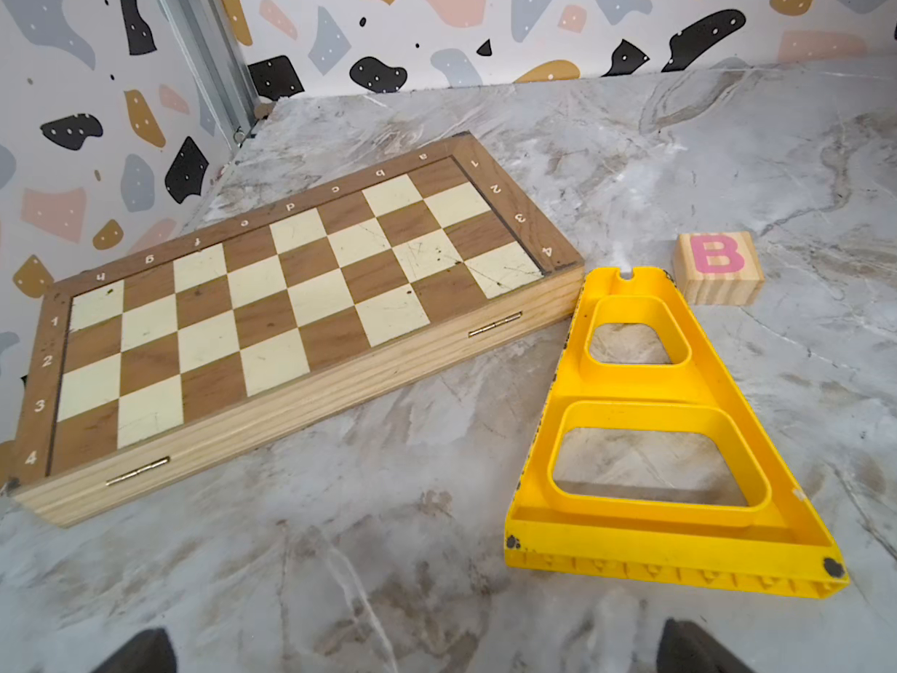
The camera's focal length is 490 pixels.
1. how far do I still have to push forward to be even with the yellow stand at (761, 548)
Moving straight along its axis, the tool tip reaches the level of the yellow stand at (761, 548) after 1.9 in.
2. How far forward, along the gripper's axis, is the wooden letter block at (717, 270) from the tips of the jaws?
Counting only the direction the gripper points, the wooden letter block at (717, 270) is ahead of the jaw tips by 5.9 in.
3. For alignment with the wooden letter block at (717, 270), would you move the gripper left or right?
The lateral correction needed for the wooden letter block at (717, 270) is to the right.
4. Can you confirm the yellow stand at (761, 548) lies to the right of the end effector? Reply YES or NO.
YES.
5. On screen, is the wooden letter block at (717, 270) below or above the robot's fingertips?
The wooden letter block at (717, 270) appears above the robot's fingertips in the frame.
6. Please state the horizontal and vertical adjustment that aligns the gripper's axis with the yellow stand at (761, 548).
The sideways and vertical offset from the gripper's axis to the yellow stand at (761, 548) is 4.0 in right and 0.9 in down.
